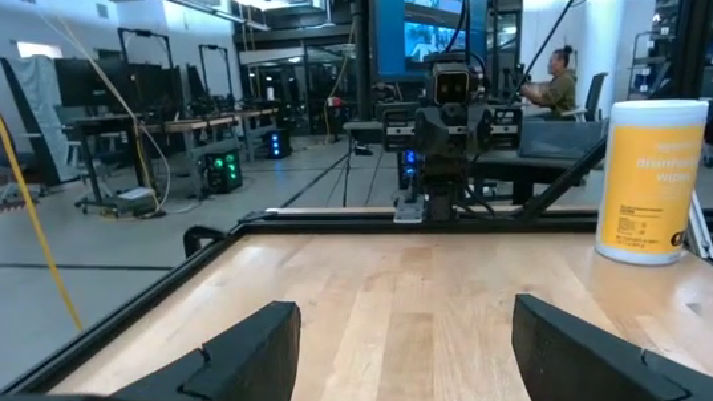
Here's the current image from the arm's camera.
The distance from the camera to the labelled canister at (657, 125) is 0.52 m.
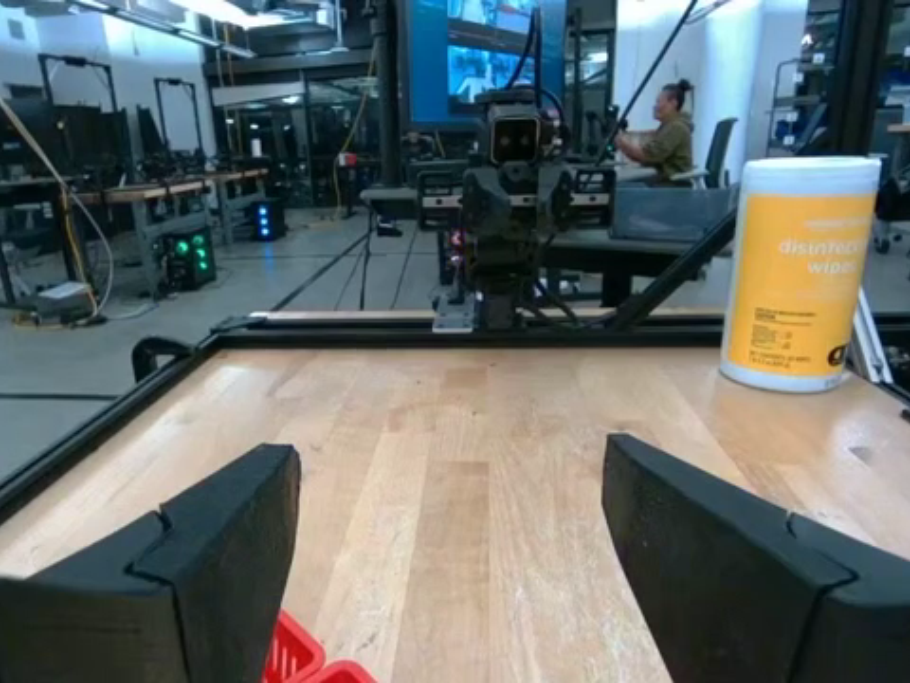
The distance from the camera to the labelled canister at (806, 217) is 0.53 m.
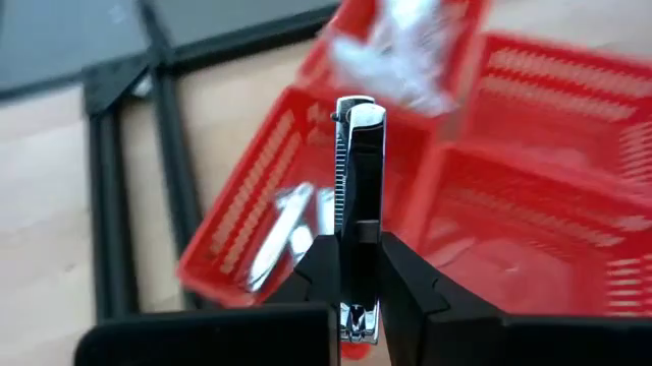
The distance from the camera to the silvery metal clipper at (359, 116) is 0.08 m.
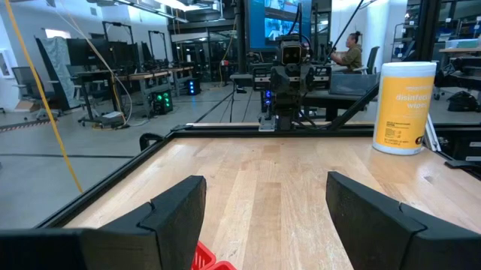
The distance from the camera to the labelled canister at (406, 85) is 0.53 m.
